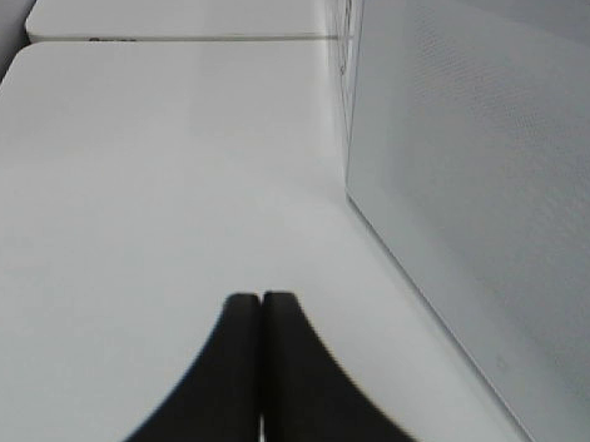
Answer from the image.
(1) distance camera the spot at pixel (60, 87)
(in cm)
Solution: 57.5
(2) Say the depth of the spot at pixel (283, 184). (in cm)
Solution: 48.3
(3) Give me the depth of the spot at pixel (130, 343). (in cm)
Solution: 39.8
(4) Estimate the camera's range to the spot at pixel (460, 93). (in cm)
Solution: 29.8
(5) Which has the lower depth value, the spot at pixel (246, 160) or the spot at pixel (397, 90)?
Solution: spot at pixel (397, 90)
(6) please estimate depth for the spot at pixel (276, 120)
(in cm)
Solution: 53.2
